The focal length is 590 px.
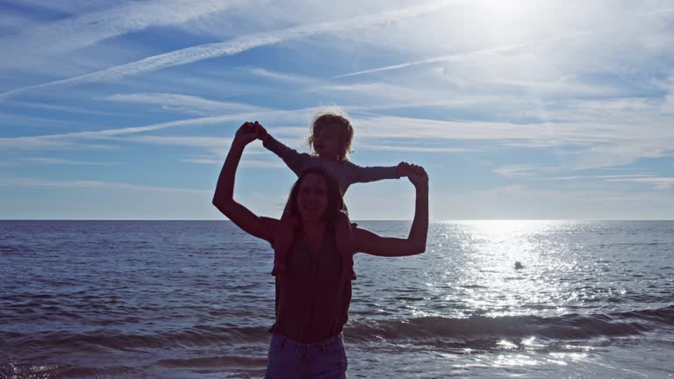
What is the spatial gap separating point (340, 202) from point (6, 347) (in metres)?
11.8

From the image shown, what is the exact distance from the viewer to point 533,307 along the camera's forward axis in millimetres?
19422

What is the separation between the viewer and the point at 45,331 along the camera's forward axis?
14133 mm

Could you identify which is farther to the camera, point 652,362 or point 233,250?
point 233,250

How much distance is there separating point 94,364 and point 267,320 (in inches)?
215

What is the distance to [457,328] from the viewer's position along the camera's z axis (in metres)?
15.5

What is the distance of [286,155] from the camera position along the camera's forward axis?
14.7 feet

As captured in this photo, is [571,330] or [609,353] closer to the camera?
[609,353]

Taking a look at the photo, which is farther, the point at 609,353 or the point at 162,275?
the point at 162,275

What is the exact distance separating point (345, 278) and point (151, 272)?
2850 centimetres

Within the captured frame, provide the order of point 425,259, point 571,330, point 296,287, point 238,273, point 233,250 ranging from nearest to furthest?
point 296,287, point 571,330, point 238,273, point 425,259, point 233,250

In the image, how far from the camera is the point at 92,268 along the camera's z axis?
3206 centimetres

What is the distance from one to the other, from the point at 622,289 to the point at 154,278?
2025 cm

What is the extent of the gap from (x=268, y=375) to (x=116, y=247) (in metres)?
54.5

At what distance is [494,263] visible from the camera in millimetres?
43656

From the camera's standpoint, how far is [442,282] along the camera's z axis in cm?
2677

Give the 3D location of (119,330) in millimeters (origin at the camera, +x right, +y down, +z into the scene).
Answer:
(-5272, 3419, 14375)

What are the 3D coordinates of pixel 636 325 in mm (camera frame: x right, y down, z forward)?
(8215, 3741, 16234)

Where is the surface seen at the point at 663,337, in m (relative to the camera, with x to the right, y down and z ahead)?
(8.01, 3.62, 14.51)

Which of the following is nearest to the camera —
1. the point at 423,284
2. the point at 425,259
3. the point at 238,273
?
the point at 423,284

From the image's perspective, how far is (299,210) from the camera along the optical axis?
3459 millimetres

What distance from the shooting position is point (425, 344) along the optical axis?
1373cm

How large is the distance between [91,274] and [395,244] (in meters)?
28.3
